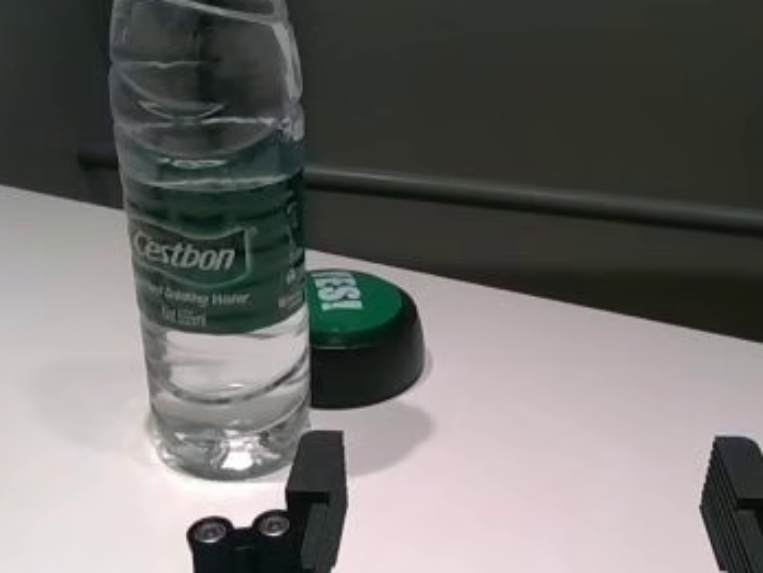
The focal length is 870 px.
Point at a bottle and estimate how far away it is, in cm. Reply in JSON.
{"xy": [205, 58], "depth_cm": 24.9}
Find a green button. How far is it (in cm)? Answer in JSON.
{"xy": [349, 304], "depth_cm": 38.8}
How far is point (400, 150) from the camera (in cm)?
94.2
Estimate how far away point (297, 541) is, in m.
0.147
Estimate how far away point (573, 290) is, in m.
1.006
